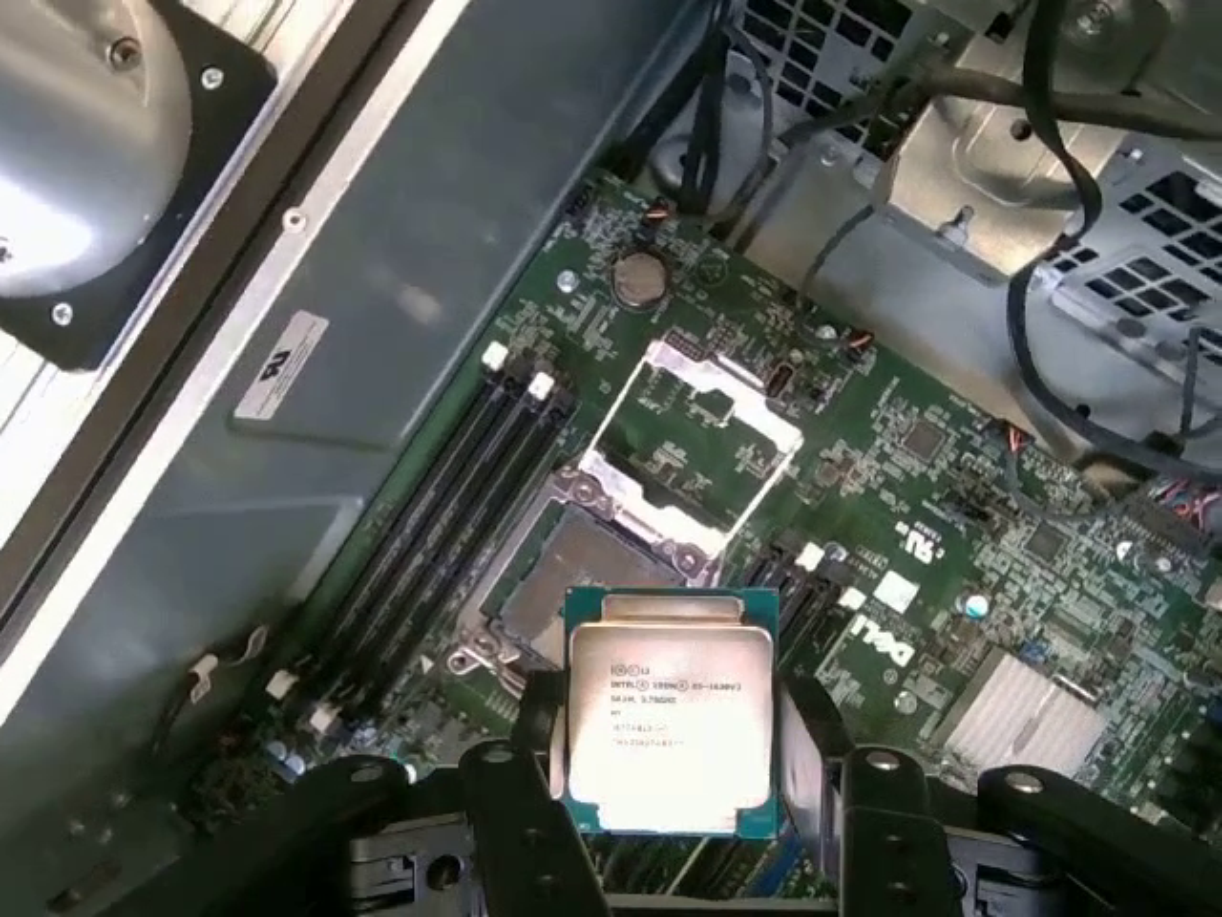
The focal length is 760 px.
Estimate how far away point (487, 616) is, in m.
0.288
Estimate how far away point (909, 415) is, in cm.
28.2
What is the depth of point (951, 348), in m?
0.297
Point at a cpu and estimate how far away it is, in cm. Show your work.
Position in the image: (671, 719)
Opposite edges: (664, 834), (667, 590)
Apparent size = √((667 - 664)² + (834 - 590)²) = 244 px
Real size ≈ 5.0 cm
Distance from the camera = focal length × real size / apparent size = 760 × 5.0 / 244 = 15.6 cm
